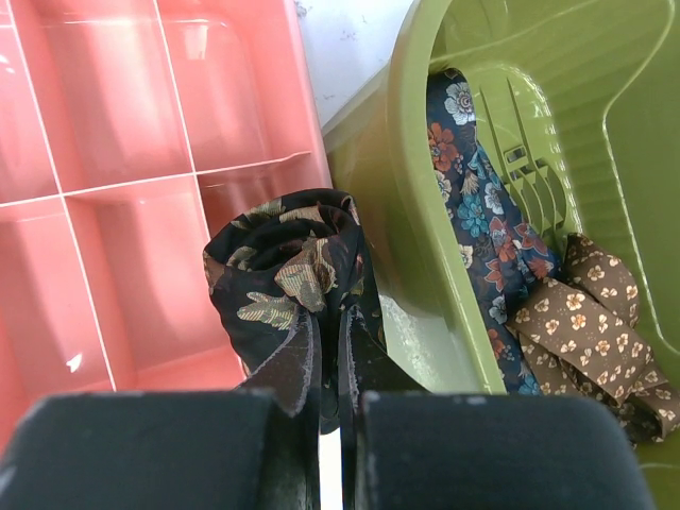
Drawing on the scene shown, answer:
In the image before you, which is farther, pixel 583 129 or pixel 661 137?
pixel 583 129

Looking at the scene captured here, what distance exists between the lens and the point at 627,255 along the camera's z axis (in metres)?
0.353

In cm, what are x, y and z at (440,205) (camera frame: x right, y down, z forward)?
(3.4, -1.7, 13.6)

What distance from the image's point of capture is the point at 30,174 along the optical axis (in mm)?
234

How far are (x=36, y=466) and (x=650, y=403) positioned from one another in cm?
42.6

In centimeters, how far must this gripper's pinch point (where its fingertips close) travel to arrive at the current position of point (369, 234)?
7.5

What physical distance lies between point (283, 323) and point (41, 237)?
0.182 m

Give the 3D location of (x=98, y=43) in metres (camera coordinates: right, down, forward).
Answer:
(-0.143, -0.127, 0.245)

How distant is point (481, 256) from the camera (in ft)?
0.994

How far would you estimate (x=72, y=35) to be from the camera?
0.786ft

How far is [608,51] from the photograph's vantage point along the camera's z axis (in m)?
0.296

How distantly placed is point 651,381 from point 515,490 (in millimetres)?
416

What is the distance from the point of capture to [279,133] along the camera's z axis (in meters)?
0.254

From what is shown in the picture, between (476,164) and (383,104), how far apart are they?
14.5 centimetres

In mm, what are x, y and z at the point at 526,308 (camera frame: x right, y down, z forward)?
(138, 39, 303)

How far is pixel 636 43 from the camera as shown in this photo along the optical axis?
0.281 meters

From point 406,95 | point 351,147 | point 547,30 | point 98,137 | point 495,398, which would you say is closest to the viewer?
point 495,398

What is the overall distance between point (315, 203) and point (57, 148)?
0.485 ft

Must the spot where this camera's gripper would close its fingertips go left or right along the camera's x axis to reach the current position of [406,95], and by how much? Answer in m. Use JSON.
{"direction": "right", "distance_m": 0.024}

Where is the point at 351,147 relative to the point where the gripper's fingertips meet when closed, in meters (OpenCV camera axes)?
(0.008, -0.073, 0.052)

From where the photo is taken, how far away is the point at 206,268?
0.165 m

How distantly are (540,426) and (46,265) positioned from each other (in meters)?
0.277

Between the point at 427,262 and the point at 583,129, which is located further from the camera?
the point at 583,129

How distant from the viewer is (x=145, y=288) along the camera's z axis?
25.7 cm

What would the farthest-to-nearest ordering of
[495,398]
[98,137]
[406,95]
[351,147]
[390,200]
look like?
[98,137]
[351,147]
[390,200]
[406,95]
[495,398]

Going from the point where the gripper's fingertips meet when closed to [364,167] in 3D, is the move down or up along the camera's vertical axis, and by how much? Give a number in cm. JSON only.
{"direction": "up", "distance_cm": 6.1}
